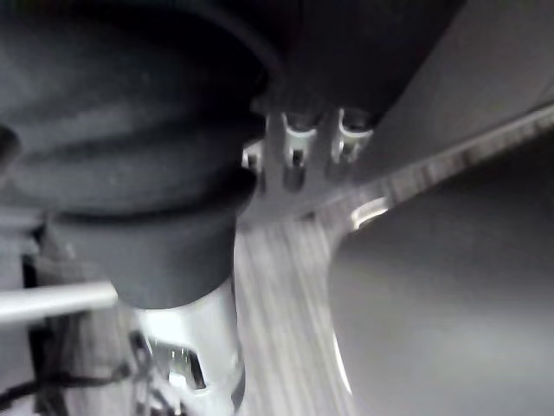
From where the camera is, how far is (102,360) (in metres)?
1.01

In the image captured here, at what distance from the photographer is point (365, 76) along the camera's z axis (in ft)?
0.30

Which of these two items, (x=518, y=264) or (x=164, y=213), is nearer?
(x=164, y=213)

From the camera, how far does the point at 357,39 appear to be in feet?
0.24

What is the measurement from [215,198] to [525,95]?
318mm

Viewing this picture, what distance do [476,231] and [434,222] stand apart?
1.7cm

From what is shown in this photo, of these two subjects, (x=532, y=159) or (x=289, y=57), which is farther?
(x=532, y=159)

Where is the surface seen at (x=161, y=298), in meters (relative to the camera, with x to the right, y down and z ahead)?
(-0.035, 0.026, 0.086)

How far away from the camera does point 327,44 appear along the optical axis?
7.4 cm

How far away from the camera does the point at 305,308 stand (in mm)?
683

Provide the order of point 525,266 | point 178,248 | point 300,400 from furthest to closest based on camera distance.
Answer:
point 300,400, point 525,266, point 178,248

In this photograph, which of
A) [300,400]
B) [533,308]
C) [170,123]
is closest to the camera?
[170,123]

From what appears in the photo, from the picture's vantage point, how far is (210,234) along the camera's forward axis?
0.07 meters

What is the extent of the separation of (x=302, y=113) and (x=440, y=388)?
0.17m

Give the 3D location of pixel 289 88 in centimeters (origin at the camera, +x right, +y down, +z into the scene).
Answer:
(0.6, -4.3, 8.8)

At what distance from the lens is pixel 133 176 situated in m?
0.05

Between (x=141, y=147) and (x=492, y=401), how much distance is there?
190 millimetres

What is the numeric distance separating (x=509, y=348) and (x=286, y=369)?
661 mm

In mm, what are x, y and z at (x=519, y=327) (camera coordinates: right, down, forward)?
(123, 54, 128)

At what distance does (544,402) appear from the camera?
4.27 inches

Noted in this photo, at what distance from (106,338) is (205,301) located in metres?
1.17

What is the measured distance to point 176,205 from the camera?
6.0 centimetres

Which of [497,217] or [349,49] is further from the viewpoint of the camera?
[497,217]
